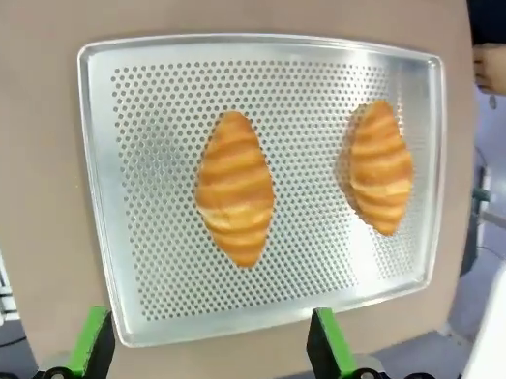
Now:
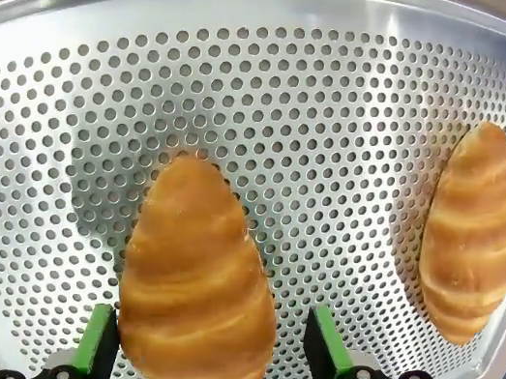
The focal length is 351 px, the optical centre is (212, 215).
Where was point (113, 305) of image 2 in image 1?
[190, 191]
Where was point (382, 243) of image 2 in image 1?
[329, 169]
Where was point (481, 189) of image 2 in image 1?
[376, 131]
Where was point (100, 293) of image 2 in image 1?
[184, 183]
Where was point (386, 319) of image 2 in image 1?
[337, 216]
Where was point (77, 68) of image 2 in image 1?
[185, 72]
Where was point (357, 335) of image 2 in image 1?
[320, 225]
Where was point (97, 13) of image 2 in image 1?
[194, 49]
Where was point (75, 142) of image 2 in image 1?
[182, 105]
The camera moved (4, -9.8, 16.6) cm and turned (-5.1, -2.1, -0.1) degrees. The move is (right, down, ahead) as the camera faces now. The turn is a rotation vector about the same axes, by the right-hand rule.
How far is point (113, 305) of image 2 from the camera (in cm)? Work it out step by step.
In image 1: (190, 191)
Lens distortion: small
With the camera's turn undone = (190, 191) rotated by (5.1, 2.1, 0.1) degrees = (203, 159)
Disparity in y = 159 - 305 = -146 px
Pixels from centre = 159 - 215 = -56 px
Depth = (focal length · move down - pixels from centre · move ahead) / disparity = (351 · (-9.8) - (-56) · 16.6) / (-146) = (-3439.8 - (-929.6)) / (-146) = -2510.2 / (-146) = 17.2 cm
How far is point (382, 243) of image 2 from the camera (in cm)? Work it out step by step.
In image 1: (329, 169)
Lens distortion: too large to triangulate
Estimated depth ≈ 17.5 cm
